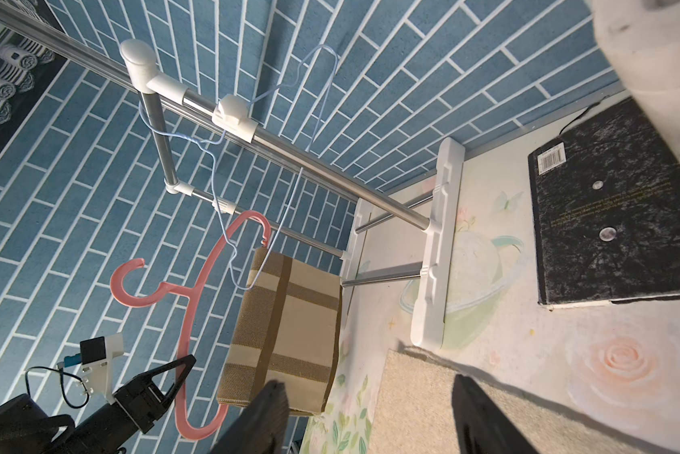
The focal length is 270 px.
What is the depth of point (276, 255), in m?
0.592
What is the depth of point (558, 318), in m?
0.316
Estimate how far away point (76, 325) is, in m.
0.599
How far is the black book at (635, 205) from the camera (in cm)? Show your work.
True size ~ 21.9 cm
Opposite edges: (627, 99), (643, 298)
Apparent size = sqrt((643 - 627)**2 + (298 - 99)**2) = 200 px
Depth = focal length * true size / apparent size = 270 * 21.9 / 200 = 29.6 cm
